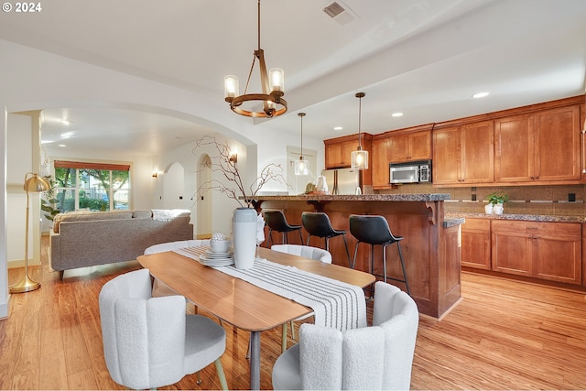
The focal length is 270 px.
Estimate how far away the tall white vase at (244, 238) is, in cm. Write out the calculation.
Edges: (244, 207), (244, 269)
True size ≈ 34.4 cm
Size in the image = 269 - 207 = 62 px
Distance from the camera = focal length * true size / size in the image = 270 * 34.4 / 62 = 149.8 cm
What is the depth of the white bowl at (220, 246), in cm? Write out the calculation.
Edges: (210, 246), (230, 246)
True size ≈ 13.1 cm
Size in the image = 230 - 210 = 20 px
Distance from the camera = focal length * true size / size in the image = 270 * 13.1 / 20 = 176.8 cm
